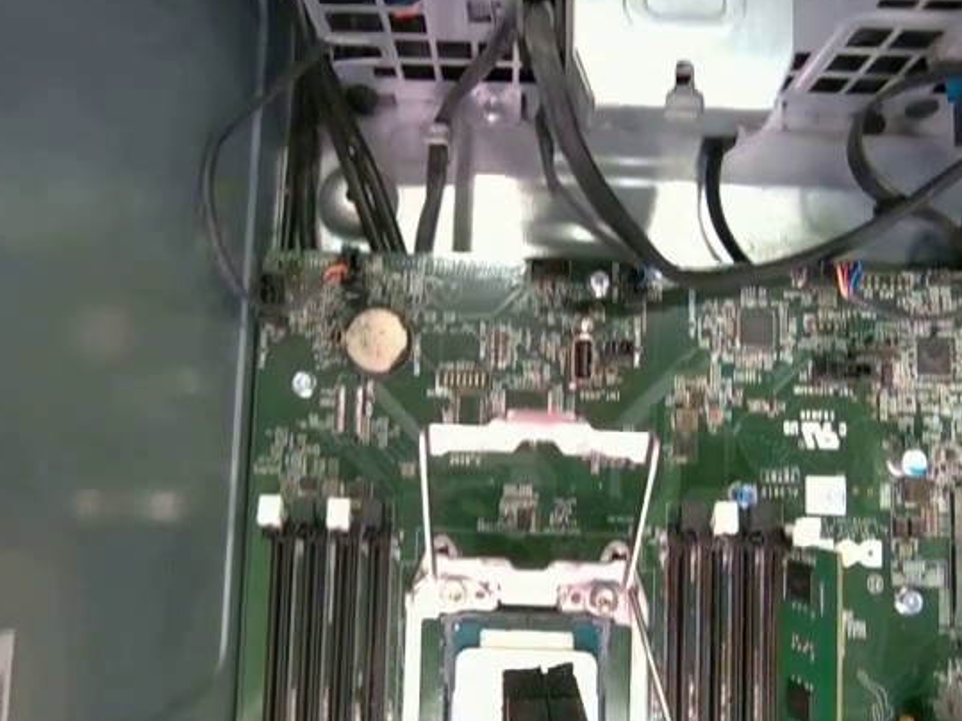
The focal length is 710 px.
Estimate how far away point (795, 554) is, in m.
0.209
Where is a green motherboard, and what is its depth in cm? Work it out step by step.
Position in the image: (812, 430)
Edge pixels: (247, 530), (955, 530)
Size in pixels = 955 - 247 = 708 px
Physical size ~ 22.6 cm
Depth = focal length * physical size / size in pixels = 710 * 22.6 / 708 = 22.7 cm
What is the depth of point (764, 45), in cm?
15.2
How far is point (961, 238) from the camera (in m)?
0.227
